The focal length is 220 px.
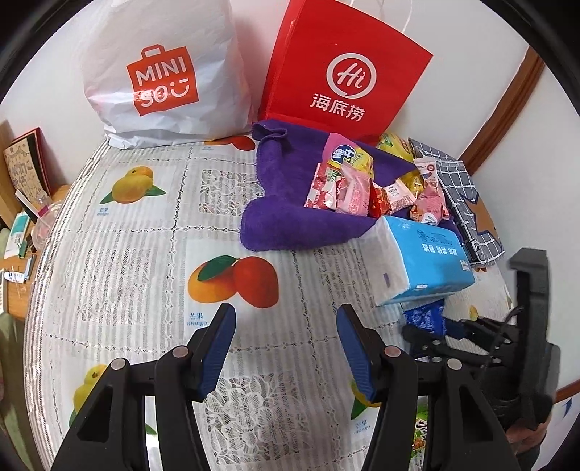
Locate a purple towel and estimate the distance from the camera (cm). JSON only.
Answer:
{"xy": [286, 217], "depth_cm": 21.1}

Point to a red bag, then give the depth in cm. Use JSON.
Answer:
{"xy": [344, 69], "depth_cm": 24.6}

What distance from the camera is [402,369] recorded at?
6.3cm

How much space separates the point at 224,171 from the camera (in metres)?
0.270

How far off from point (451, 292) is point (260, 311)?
0.249m

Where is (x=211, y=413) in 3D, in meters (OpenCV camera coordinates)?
(-0.056, 0.122, 0.128)

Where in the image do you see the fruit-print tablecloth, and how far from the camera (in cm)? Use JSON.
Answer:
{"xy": [145, 253], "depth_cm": 18.2}

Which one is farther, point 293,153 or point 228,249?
point 293,153

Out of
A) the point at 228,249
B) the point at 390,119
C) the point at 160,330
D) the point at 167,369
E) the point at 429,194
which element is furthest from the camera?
the point at 390,119

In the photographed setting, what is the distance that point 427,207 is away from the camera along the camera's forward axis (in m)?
0.284

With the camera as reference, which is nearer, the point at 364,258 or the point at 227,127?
the point at 364,258

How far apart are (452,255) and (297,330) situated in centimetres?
21.0

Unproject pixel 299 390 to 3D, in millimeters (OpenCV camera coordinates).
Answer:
(12, 113, 157)

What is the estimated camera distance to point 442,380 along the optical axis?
56 millimetres

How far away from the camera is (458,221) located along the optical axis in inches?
13.39

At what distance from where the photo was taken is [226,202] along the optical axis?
0.796ft

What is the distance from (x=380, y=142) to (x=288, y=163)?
9.13 inches

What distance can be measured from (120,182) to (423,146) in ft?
2.084

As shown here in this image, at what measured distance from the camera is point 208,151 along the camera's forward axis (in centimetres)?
28.4

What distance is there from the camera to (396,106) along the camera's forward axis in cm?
29.7
